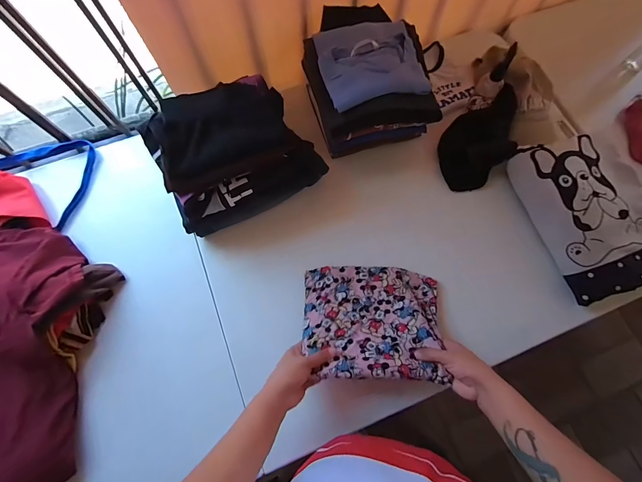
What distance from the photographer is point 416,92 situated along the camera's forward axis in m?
0.58

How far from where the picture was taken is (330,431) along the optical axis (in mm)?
595

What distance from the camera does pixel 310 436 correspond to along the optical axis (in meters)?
0.59

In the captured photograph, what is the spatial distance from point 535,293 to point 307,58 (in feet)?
2.30

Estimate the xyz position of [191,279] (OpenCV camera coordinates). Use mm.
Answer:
(-290, 86, 714)

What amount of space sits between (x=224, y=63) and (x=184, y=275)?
0.47 m

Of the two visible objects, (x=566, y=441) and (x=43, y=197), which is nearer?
(x=566, y=441)

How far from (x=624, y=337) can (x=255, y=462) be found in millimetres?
1568

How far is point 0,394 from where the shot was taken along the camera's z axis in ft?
1.90

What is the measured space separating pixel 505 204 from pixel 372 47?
16.99 inches

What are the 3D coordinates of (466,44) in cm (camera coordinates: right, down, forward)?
(42.1, -56.4, 88.8)

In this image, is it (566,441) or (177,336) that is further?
(177,336)

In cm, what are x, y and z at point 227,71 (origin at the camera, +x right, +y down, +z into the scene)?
(-20.5, -37.0, 67.9)

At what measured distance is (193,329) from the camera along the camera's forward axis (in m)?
0.73

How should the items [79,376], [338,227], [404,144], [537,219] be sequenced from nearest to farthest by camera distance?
[79,376] < [537,219] < [404,144] < [338,227]

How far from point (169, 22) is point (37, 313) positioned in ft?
1.78

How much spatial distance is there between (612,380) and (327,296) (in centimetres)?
140.9

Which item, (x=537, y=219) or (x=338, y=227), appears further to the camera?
(x=338, y=227)

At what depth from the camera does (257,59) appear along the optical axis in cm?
68.5

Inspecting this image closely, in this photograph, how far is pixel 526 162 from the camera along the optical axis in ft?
2.10

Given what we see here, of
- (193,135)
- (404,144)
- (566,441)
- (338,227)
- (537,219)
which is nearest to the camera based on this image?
(566,441)

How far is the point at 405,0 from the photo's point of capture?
693 millimetres

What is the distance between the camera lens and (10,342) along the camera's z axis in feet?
1.76
